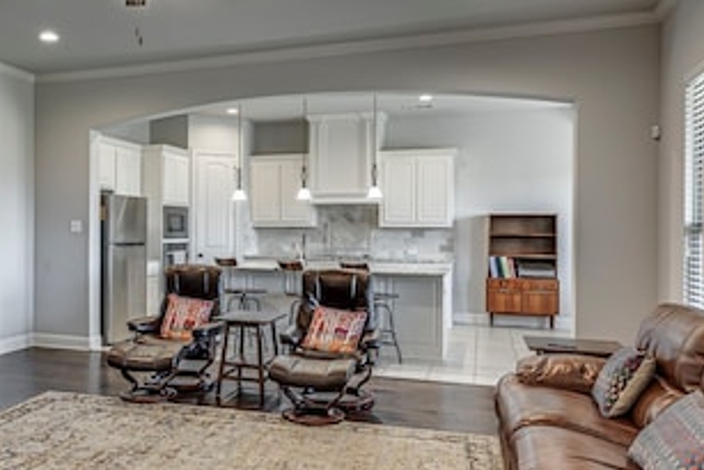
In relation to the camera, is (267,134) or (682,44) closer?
(682,44)

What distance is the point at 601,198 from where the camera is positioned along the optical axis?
5.49 meters

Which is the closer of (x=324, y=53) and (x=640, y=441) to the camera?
(x=640, y=441)

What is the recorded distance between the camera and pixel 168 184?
26.7ft

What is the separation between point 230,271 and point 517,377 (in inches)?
139

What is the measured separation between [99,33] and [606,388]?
4.54 m

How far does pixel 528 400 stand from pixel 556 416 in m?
0.31

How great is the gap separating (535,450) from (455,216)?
6939 mm

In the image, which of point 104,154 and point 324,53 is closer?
point 324,53

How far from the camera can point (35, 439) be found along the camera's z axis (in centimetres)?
358

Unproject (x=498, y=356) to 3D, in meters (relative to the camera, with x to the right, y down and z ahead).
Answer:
(1.45, 1.27, 7.06)

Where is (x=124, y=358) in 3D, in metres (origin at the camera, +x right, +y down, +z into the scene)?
(-1.70, 0.92, 4.51)

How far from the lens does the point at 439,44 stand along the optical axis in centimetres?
563

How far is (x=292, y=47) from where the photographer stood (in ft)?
19.1

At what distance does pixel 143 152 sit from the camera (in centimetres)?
799

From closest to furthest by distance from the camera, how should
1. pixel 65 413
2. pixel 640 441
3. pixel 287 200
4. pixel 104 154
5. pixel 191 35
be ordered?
pixel 640 441, pixel 65 413, pixel 191 35, pixel 104 154, pixel 287 200

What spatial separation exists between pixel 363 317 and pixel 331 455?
155 cm

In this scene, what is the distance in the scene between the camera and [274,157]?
9357 millimetres

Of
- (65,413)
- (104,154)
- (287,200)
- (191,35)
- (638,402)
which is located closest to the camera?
(638,402)

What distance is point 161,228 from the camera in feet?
26.0

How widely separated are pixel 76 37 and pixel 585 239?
15.0 feet

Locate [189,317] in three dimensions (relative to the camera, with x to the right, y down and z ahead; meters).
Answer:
(-1.38, 0.69, 5.18)

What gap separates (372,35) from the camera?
557 cm
